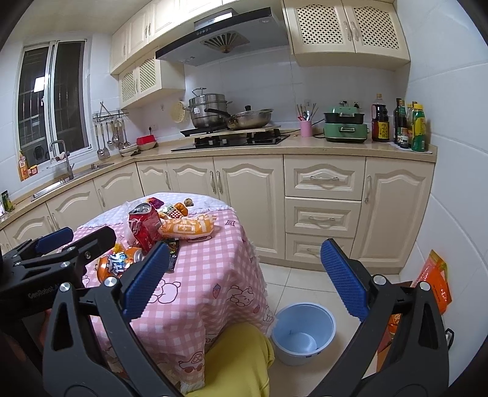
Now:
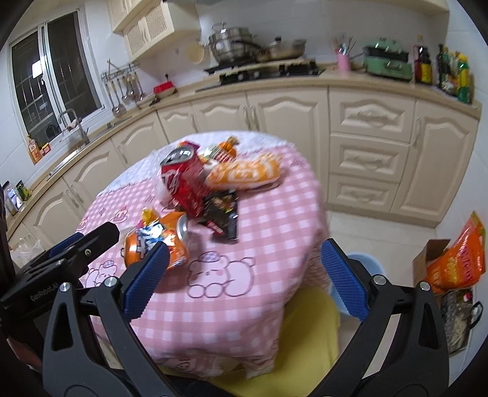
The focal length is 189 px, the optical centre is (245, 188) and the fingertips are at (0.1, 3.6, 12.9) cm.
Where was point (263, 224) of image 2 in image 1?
[193, 263]
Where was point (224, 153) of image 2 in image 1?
[177, 211]
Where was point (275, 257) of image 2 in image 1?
[195, 283]
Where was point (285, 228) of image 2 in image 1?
[206, 266]
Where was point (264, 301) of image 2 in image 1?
[181, 308]
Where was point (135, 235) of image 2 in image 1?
[106, 257]
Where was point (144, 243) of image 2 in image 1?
[112, 264]
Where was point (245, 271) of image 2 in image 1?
[174, 289]
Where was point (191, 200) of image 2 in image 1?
[148, 242]
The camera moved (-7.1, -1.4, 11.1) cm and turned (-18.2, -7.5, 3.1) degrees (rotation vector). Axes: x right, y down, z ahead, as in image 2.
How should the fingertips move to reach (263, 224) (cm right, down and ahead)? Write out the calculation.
Match in image 1: (193, 263)
Lens distortion: too large to triangulate
Depth: about 24.2 cm
Right of the camera = (x - centre x) * depth / focal length = (263 - 245) * 24.2 / 189 = 2.3 cm
Down from the camera = (y - centre y) * depth / focal length = (224 - 188) * 24.2 / 189 = 4.6 cm
Offset = (right, down, depth) - fingertips = (2.3, 4.6, 24.2) - (0.1, 3.6, 12.9) = (2.2, 1.0, 11.3) cm
Between the fingers? no
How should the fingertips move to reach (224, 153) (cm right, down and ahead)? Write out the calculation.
Match in image 1: (177, 211)
Lens distortion: too large to triangulate
Depth: about 35.7 cm
Right of the camera: about -4.1 cm
Down from the camera: about -6.7 cm
Offset = (right, down, depth) - fingertips = (-4.1, -6.7, 35.7) - (0.1, 3.6, 12.9) = (-4.2, -10.3, 22.8) cm
Between the fingers? no
